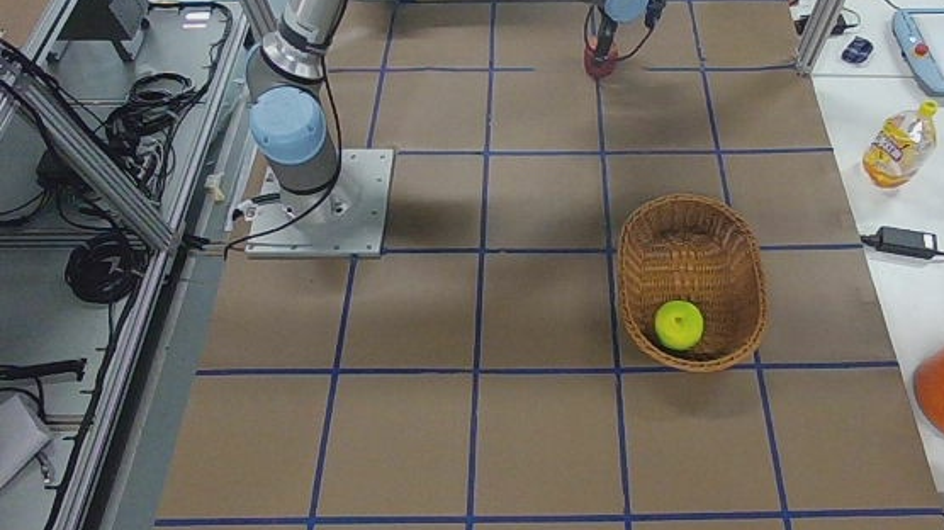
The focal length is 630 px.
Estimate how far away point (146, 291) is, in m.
1.91
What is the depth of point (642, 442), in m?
1.00
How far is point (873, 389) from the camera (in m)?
1.04
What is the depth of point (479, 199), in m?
1.24
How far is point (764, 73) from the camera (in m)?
1.40
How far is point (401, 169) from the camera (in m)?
1.28
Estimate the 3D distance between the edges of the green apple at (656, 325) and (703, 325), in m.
0.08
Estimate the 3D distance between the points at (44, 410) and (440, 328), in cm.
133.2
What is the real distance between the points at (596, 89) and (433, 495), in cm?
91.4
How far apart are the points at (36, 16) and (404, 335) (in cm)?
124.3
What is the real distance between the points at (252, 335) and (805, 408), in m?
0.95
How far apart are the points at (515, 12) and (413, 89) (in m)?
0.34
